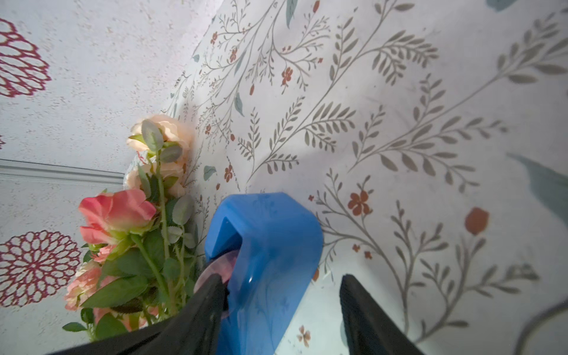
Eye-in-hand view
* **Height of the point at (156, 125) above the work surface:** 0.047 metres.
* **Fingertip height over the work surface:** 0.039 metres.
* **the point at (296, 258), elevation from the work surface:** 0.022 metres.
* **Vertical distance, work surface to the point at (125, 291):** 0.065 metres.
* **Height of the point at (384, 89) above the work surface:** 0.000 metres.
